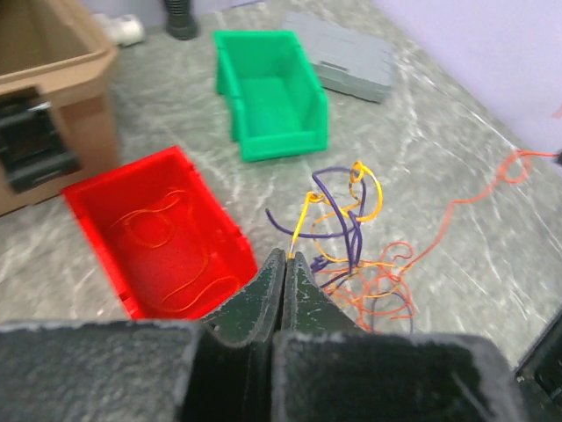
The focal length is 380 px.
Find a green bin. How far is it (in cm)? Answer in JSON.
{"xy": [269, 85], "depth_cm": 58.9}
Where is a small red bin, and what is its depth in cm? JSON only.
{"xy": [170, 245], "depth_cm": 42.3}
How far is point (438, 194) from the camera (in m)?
0.562
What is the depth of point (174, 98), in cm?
53.6
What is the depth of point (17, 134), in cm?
29.5
